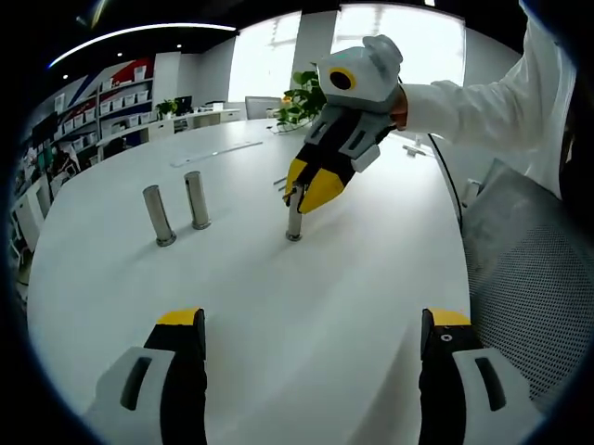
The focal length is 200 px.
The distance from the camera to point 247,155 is 45.2 cm.
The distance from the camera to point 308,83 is 77.8 cm.
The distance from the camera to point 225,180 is 32.1 cm.
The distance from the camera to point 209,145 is 53.0 cm.
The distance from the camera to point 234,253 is 18.4 cm.
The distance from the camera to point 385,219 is 27.4 cm.
